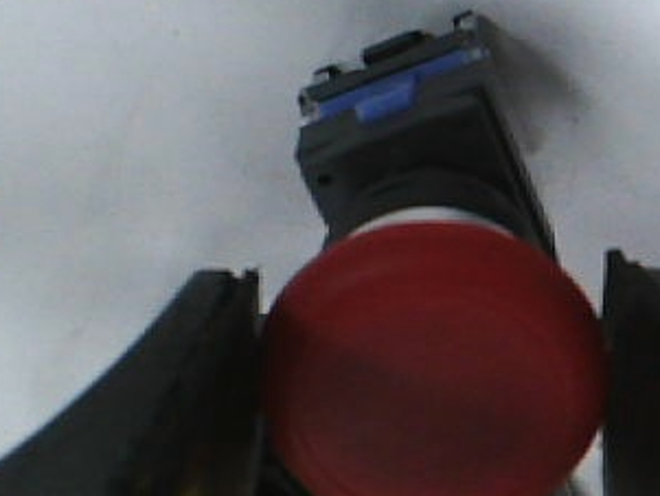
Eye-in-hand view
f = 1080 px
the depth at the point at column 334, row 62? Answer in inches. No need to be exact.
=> roughly 7 in
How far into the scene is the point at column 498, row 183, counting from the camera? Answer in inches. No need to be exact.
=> roughly 6 in
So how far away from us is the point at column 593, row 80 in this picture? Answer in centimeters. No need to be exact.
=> roughly 18 cm
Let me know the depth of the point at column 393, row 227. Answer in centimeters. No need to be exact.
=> roughly 11 cm
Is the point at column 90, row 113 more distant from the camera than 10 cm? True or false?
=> true
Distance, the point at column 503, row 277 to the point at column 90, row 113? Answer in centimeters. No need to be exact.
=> roughly 10 cm
